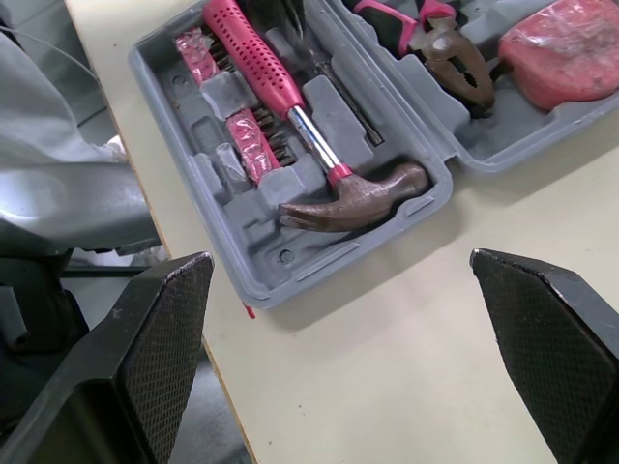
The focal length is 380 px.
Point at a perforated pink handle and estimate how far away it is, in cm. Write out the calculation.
Pixel: (267, 76)
Edges: (239, 66), (267, 45)
Span in the image = √((267 - 239)² + (66 - 45)²) = 35 px
Actual span ≈ 2.1 cm
Depth = focal length · actual span / span in the image = 380 · 2.1 / 35 = 22.8 cm
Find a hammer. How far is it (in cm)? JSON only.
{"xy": [366, 202], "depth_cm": 18.7}
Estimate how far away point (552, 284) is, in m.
0.07
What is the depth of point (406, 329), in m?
0.18
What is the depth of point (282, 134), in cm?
21.7
